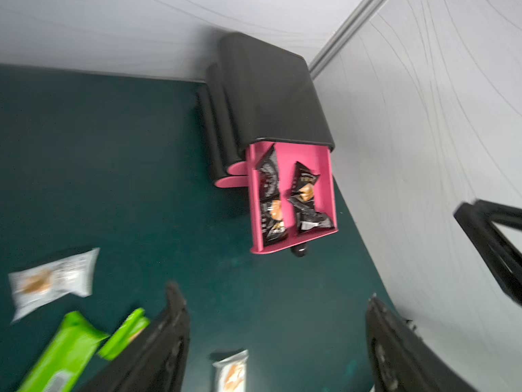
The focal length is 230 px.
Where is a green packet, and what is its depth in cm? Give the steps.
Location: (65, 358)
Edges: (45, 350), (80, 374)
Apparent size = √((80 − 45)² + (374 − 350)²) = 42 px
Real size ≈ 4.6 cm
Distance = focal length × real size / apparent size = 230 × 4.6 / 42 = 25.2 cm
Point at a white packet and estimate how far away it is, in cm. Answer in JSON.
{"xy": [44, 283], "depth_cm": 26.7}
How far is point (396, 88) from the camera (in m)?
0.56
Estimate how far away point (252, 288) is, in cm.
41.7
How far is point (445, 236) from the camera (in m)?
0.53
